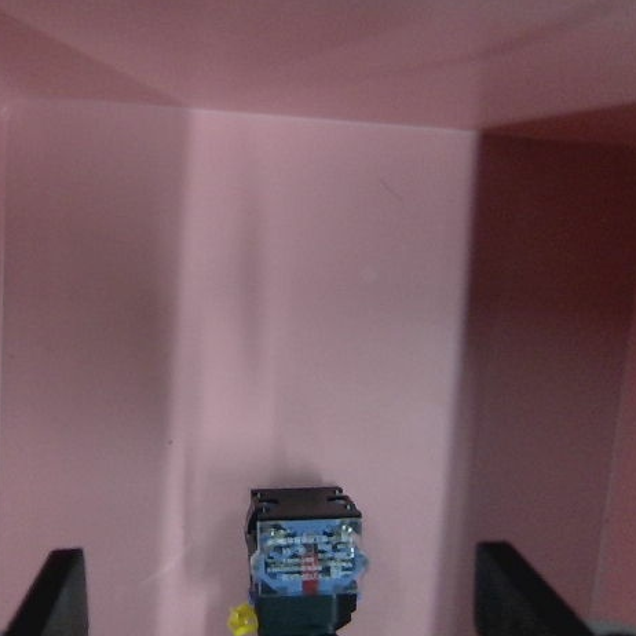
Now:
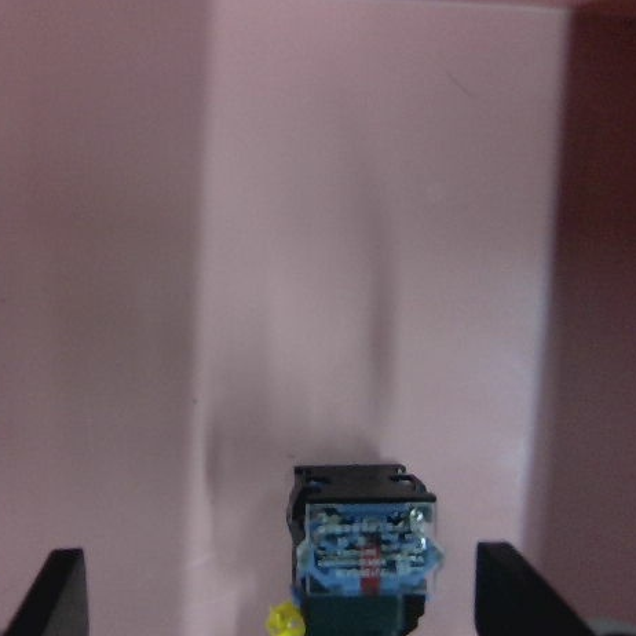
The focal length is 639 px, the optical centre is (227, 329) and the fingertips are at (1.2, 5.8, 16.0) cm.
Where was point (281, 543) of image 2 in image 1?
[240, 554]
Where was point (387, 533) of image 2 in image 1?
[323, 544]
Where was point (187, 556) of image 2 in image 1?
[163, 566]
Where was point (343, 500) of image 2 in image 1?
[289, 517]
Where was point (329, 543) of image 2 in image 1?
[276, 553]
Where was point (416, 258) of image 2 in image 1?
[353, 324]
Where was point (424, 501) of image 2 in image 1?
[354, 517]
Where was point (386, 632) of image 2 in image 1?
[324, 625]
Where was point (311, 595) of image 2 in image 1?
[262, 596]
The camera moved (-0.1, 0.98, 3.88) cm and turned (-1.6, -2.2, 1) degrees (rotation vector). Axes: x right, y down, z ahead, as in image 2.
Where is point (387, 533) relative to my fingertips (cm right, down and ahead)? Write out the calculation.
Same point in image 1: (323, 544)
Lens distortion: small
With the camera's turn undone = (323, 544) rotated by (1.6, 2.2, -1) degrees = (351, 524)
Disparity in x = 351 − 387 = -36 px
Pixels from centre = 351 − 227 = 124 px
Depth = (focal length × move right − pixels from centre × move ahead) ÷ disparity = (639 × (-0.1) − 124 × 3.88) ÷ (-36) = (-63.9 − 481.12) ÷ (-36) = -545.02 ÷ (-36) = 15.1 cm
Right of the camera = (x − centre x) × depth ÷ focal length = (387 − 227) × 15.1 ÷ 639 = 3.8 cm
Down from the camera = (y − centre y) × depth ÷ focal length = (533 − 329) × 15.1 ÷ 639 = 4.8 cm
From the fingertips = (right, down, depth) − fingertips = (3.8, 4.8, 15.1) − (1.2, 5.8, 16.0) = (2.6, -1.0, -0.9) cm
Would closing now pinch that exact spot? maybe
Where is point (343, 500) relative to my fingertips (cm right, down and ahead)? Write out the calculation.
Same point in image 1: (289, 517)
Lens distortion: small
With the camera's turn undone = (289, 517) rotated by (1.6, 2.2, -1) degrees = (316, 497)
Disparity in x = 316 − 343 = -27 px
Pixels from centre = 316 − 227 = 89 px
Depth = (focal length × move right − pixels from centre × move ahead) ÷ disparity = (639 × (-0.1) − 89 × 3.88) ÷ (-27) = (-63.9 − 345.32) ÷ (-27) = -409.22 ÷ (-27) = 15.2 cm
Right of the camera = (x − centre x) × depth ÷ focal length = (343 − 227) × 15.2 ÷ 639 = 2.8 cm
Down from the camera = (y − centre y) × depth ÷ focal length = (500 − 329) × 15.2 ÷ 639 = 4.1 cm
From the fingertips = (right, down, depth) − fingertips = (2.8, 4.1, 15.2) − (1.2, 5.8, 16.0) = (1.6, -1.7, -0.8) cm
Would closing now pinch that exact spot? maybe
